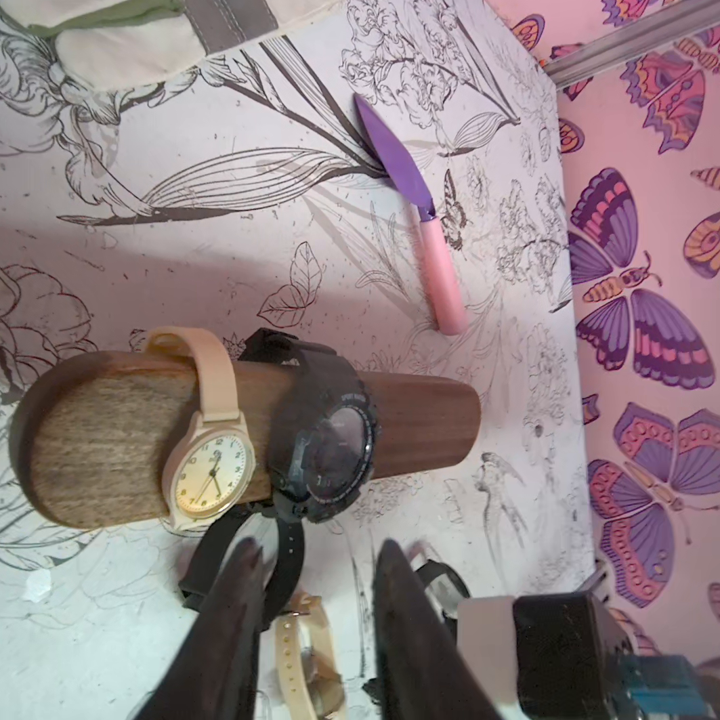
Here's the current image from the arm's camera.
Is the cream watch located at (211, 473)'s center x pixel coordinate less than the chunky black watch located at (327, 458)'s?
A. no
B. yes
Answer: B
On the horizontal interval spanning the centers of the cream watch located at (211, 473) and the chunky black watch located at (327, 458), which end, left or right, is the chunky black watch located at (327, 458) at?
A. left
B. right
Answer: B
